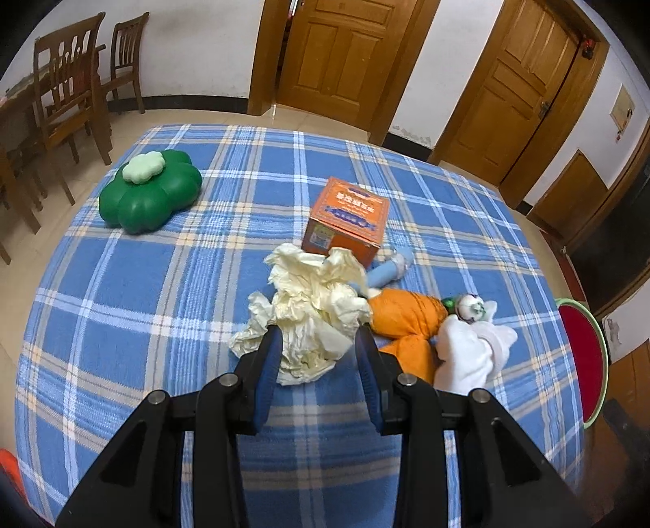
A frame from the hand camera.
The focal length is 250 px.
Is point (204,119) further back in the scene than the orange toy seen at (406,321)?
Yes.
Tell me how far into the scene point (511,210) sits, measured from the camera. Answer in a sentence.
The z-distance from the camera to point (511,210) is 165.9 centimetres.
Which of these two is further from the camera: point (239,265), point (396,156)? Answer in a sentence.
Of point (239,265) and point (396,156), the more distant from the viewpoint is point (396,156).
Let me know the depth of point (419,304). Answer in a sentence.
In camera coordinates, point (419,304) has a depth of 14.2 centimetres.
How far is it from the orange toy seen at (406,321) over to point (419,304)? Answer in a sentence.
A straight line from the orange toy seen at (406,321) to point (419,304) would be 1.4 centimetres long.
